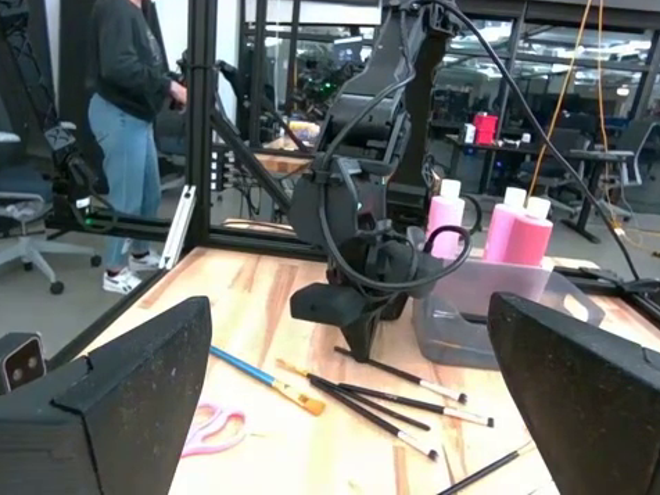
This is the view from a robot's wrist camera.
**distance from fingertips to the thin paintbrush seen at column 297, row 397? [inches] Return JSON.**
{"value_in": 13.7}

